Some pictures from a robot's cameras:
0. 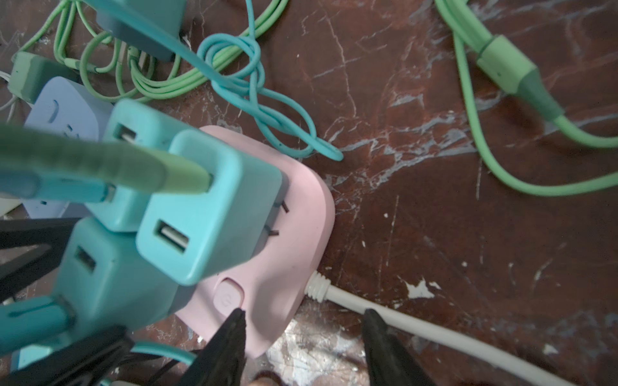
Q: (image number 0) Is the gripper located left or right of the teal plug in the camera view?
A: right
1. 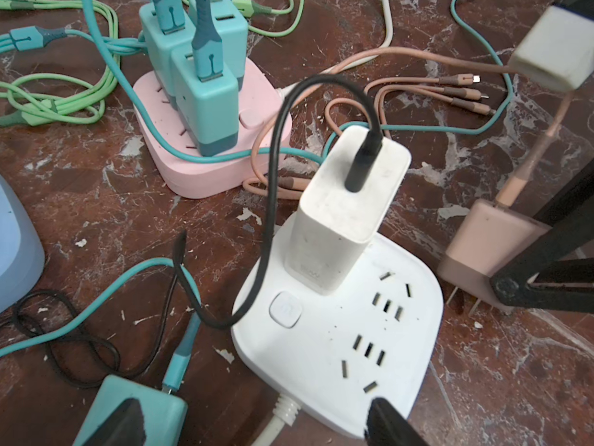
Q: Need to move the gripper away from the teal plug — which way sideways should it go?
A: right
